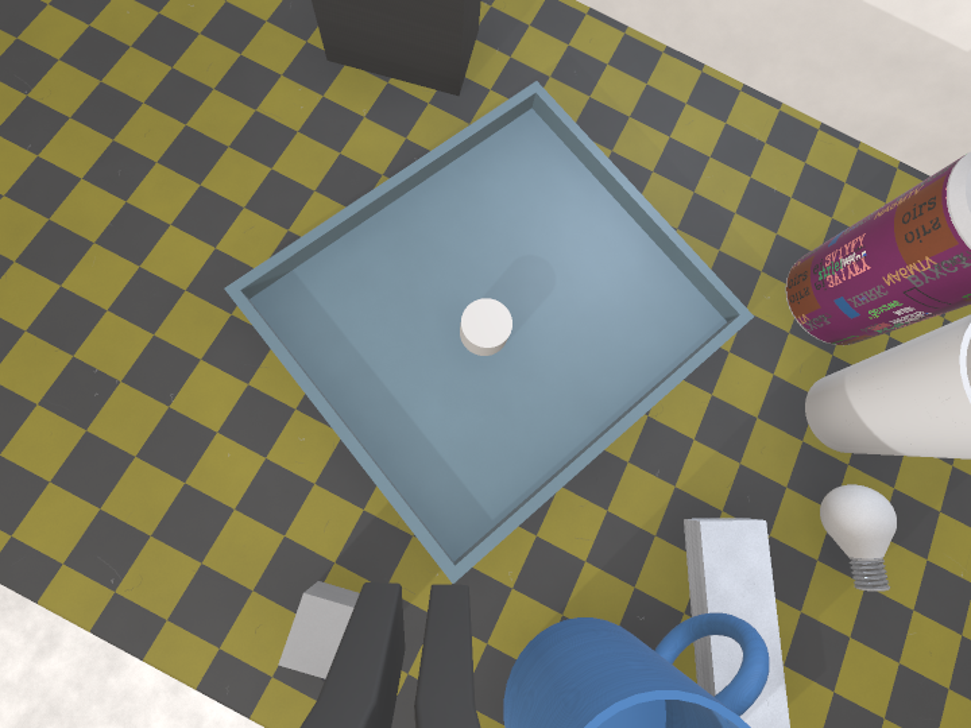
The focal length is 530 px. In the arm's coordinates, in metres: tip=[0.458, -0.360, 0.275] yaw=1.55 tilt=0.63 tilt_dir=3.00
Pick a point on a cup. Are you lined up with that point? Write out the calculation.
Cup: pixel (900, 399)
Spot straight below the gripper: (430, 536)
Error right in the picture ≈ 0.224 m
Error up in the picture ≈ 0.073 m
Picture right, in the arm's axes = (cos(yaw), sin(yaw)) = (cos(1.55), sin(1.55)) = (0.021, 1.000)
Picture up, in the arm's axes = (-sin(yaw), cos(yaw)) = (-1.000, 0.021)
Move = error right * picture right + error up * picture up = 0.224 * (0.021, 1.000) + 0.073 * (-1.000, 0.021) = (-0.068, 0.226) m
Goal = tip + move = (0.458, -0.360) + (-0.068, 0.226) = (0.390, -0.134) m
Distance to move = sqrt((-0.068)^2 + 0.226^2) = 0.236 m
Lined up (within 0.02 m)? 0.236 >= 0.02, so no
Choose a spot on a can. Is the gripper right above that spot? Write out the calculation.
Can: pixel (890, 264)
Spot straight below the gripper: (430, 536)
Error right in the picture ≈ 0.226 m
Error up in the picture ≈ 0.141 m
Picture right, in the arm's axes = (cos(yaw), sin(yaw)) = (cos(1.55), sin(1.55)) = (0.021, 1.000)
Picture up, in the arm's axes = (-sin(yaw), cos(yaw)) = (-1.000, 0.021)
Move = error right * picture right + error up * picture up = 0.226 * (0.021, 1.000) + 0.141 * (-1.000, 0.021) = (-0.136, 0.229) m
Goal = tip + move = (0.458, -0.360) + (-0.136, 0.229) = (0.322, -0.131) m
Distance to move = sqrt((-0.136)^2 + 0.229^2) = 0.266 m
Lined up (within 0.02 m)? 0.266 >= 0.02, so no
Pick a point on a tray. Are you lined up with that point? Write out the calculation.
Tray: pixel (561, 289)
Spot straight below the gripper: (430, 536)
Error right in the picture ≈ 0.075 m
Error up in the picture ≈ 0.149 m
Picture right, in the arm's axes = (cos(yaw), sin(yaw)) = (cos(1.55), sin(1.55)) = (0.021, 1.000)
Picture up, in the arm's axes = (-sin(yaw), cos(yaw)) = (-1.000, 0.021)
Move = error right * picture right + error up * picture up = 0.075 * (0.021, 1.000) + 0.149 * (-1.000, 0.021) = (-0.147, 0.078) m
Goal = tip + move = (0.458, -0.360) + (-0.147, 0.078) = (0.311, -0.282) m
Distance to move = sqrt((-0.147)^2 + 0.078^2) = 0.166 m
Lined up (within 0.02 m)? 0.166 >= 0.02, so no
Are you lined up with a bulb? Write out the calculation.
Bulb: pixel (861, 531)
Spot straight below the gripper: (430, 536)
Error right in the picture ≈ 0.233 m
Error up in the picture ≈ 0.007 m
Picture right, in the arm's axes = (cos(yaw), sin(yaw)) = (cos(1.55), sin(1.55)) = (0.021, 1.000)
Picture up, in the arm's axes = (-sin(yaw), cos(yaw)) = (-1.000, 0.021)
Move = error right * picture right + error up * picture up = 0.233 * (0.021, 1.000) + 0.007 * (-1.000, 0.021) = (-0.002, 0.233) m
Goal = tip + move = (0.458, -0.360) + (-0.002, 0.233) = (0.456, -0.127) m
Distance to move = sqrt((-0.002)^2 + 0.233^2) = 0.233 m
Lined up (within 0.02 m)? 0.233 >= 0.02, so no
